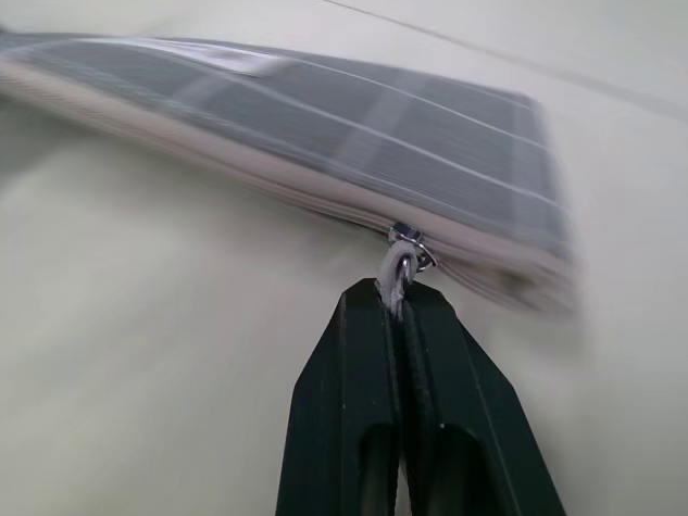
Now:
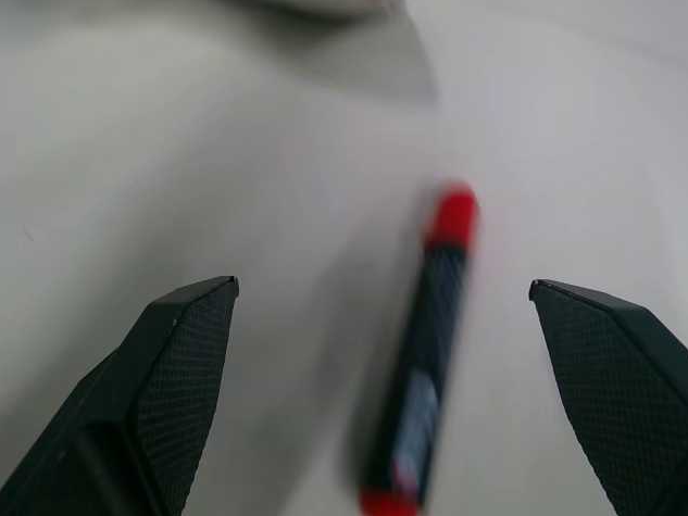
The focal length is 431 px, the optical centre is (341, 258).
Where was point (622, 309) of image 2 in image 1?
on the gripper
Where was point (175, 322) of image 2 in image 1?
on the gripper
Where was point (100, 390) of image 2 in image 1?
on the gripper
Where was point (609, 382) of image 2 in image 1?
on the gripper
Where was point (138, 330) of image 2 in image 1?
on the gripper
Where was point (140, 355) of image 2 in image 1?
on the gripper
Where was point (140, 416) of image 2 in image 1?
on the gripper
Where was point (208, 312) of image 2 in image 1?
on the gripper
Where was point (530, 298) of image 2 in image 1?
on the gripper
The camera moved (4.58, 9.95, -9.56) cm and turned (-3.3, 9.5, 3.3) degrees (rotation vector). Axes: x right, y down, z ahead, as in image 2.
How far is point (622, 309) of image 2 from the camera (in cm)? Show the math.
Same point in image 1: it moves with the camera, so can't triangulate
Estimated depth ≈ 7.5 cm
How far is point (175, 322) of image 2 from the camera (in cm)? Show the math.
Same point in image 1: it moves with the camera, so can't triangulate
Estimated depth ≈ 7.0 cm
